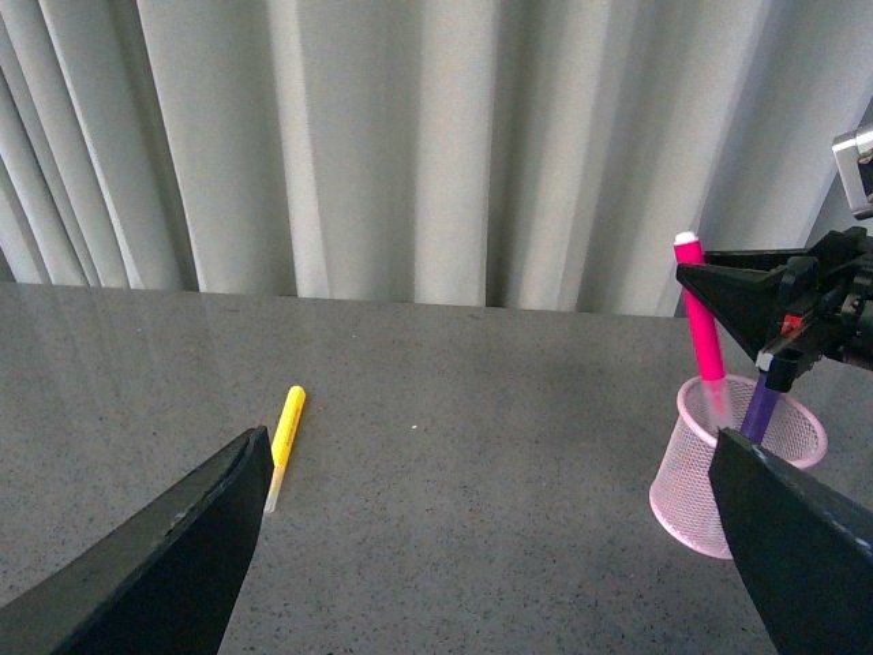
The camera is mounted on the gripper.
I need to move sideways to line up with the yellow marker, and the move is 133 millimeters to the left.
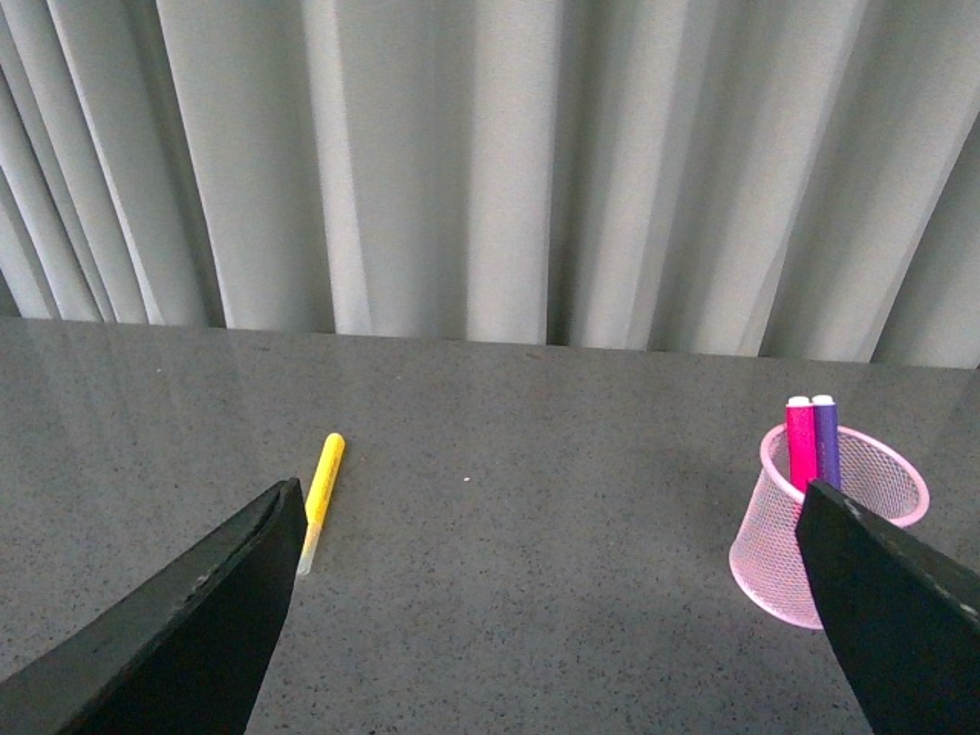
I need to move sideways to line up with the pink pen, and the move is 172 millimeters to the right.
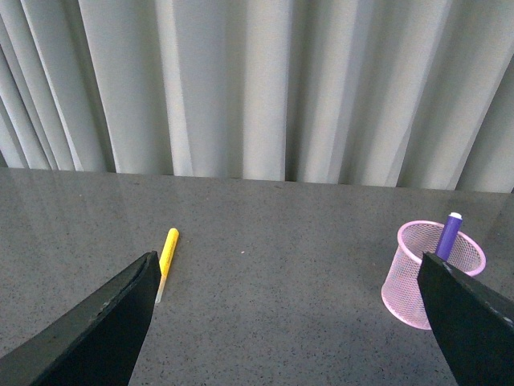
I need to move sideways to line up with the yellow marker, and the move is 134 millimeters to the left.
